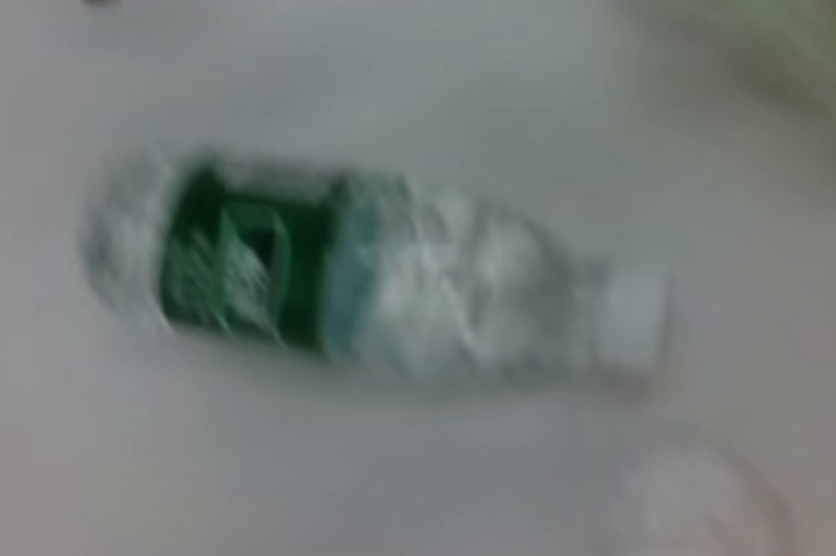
Which would take fewer copies to span the length of a table: the bottle at (399, 275) or the white cap at (636, 296)?
The bottle
Is it true or false that the white cap at (636, 296) lies on the side of the bottle at (399, 275) opposite the left?
True
If the arm's fingers were set just wide enough for the white cap at (636, 296), would they be too wide for the bottle at (399, 275)?
No
An arrow drawn on the photo from the white cap at (636, 296) to the bottle at (399, 275) points which way horizontally, left or right?
Left
